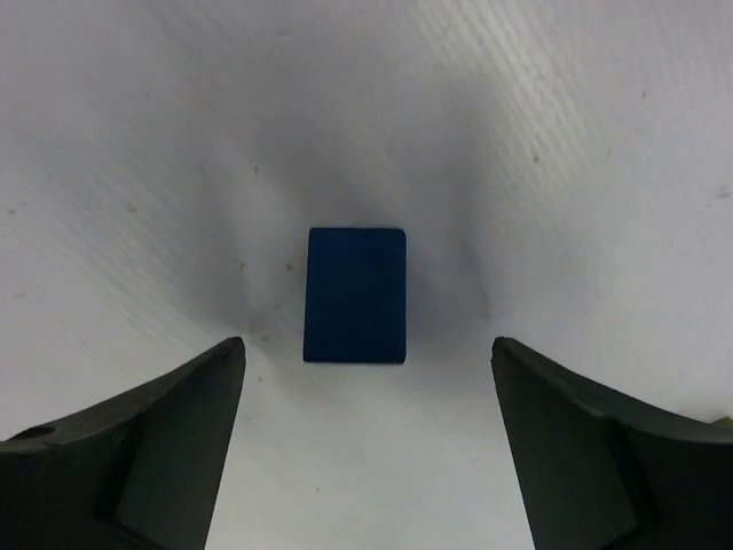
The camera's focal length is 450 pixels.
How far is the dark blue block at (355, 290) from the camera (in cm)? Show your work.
True size ≈ 3.7 cm
Edge pixels: (355, 228), (355, 362)
Size in the image = 362 − 228 = 134 px
Depth = focal length × true size / size in the image = 450 × 3.7 / 134 = 12.4 cm
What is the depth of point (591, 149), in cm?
11.5
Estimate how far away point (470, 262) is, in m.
0.13
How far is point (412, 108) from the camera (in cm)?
10.5
